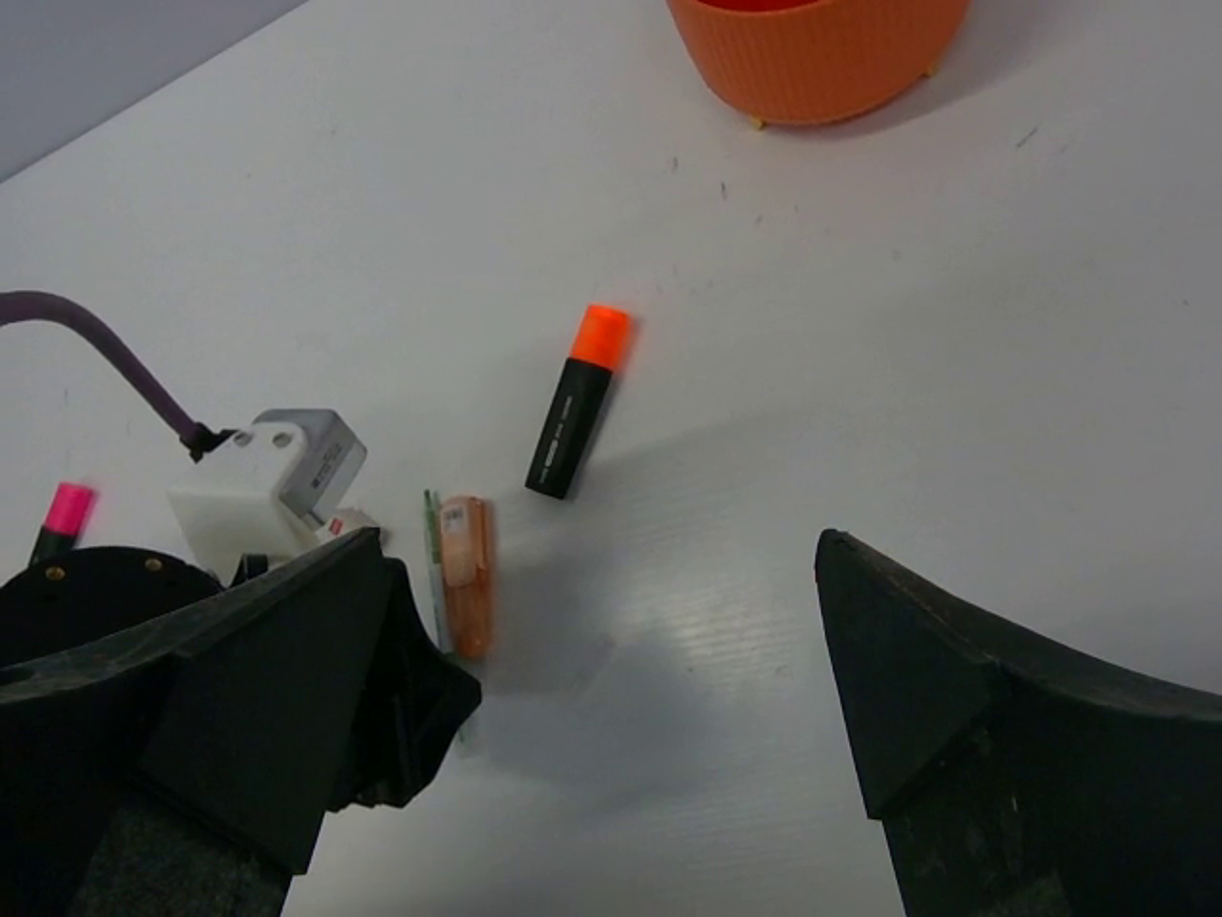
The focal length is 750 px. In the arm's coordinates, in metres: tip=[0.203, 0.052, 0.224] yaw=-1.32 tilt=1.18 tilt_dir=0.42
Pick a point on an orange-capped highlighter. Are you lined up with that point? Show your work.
Orange-capped highlighter: at (600, 344)
Going straight down, the gripper lands at: (801, 616)
Offset right in the image: about -0.093 m
Offset up in the image: about 0.140 m
Image right, in the arm's axes = (cos(yaw), sin(yaw)) = (cos(-1.32), sin(-1.32)) = (0.248, -0.969)
Image up, in the arm's axes = (-sin(yaw), cos(yaw)) = (0.969, 0.248)
Move = offset right * image right + offset up * image up = -0.093 * (0.248, -0.969) + 0.140 * (0.969, 0.248) = (0.113, 0.125) m
Goal = tip + move = (0.203, 0.052) + (0.113, 0.125) = (0.316, 0.177) m
Length of the move = sqrt(0.113^2 + 0.125^2) = 0.169 m
Lined up (within 0.02 m)? 0.169 >= 0.02, so no
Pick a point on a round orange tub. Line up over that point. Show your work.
Round orange tub: at (791, 62)
Going straight down, the gripper lands at: (801, 616)
Offset right in the image: about 0.023 m
Offset up in the image: about 0.241 m
Image right, in the arm's axes = (cos(yaw), sin(yaw)) = (cos(-1.32), sin(-1.32)) = (0.248, -0.969)
Image up, in the arm's axes = (-sin(yaw), cos(yaw)) = (0.969, 0.248)
Move = offset right * image right + offset up * image up = 0.023 * (0.248, -0.969) + 0.241 * (0.969, 0.248) = (0.239, 0.037) m
Goal = tip + move = (0.203, 0.052) + (0.239, 0.037) = (0.442, 0.089) m
Length of the move = sqrt(0.239^2 + 0.037^2) = 0.242 m
Lined up before the move (within 0.02 m)? 0.242 >= 0.02, so no
